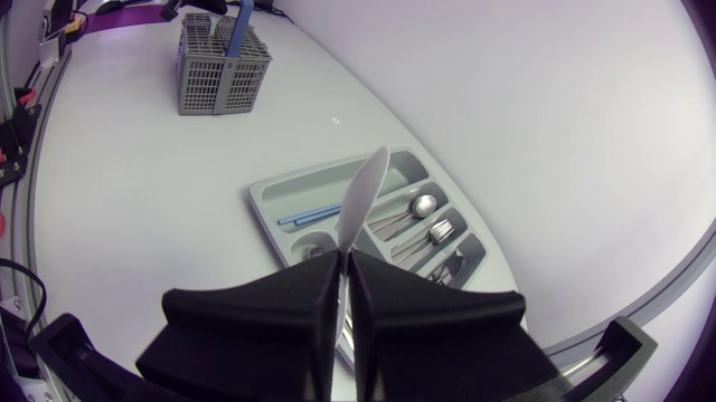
Operator: Depth of pixel (302, 204) from the viewer?
1: 0.210 metres
2: 0.368 metres
Robot: 2
Operator: Pixel (143, 284) closer than 0.11 metres to the lens?
1: Yes
2: No
Robot: 2
Operator: Tell me how far into the scene pixel (416, 209) sits, measured from the camera.
1: 0.474 metres
2: 0.914 metres
Robot: 1
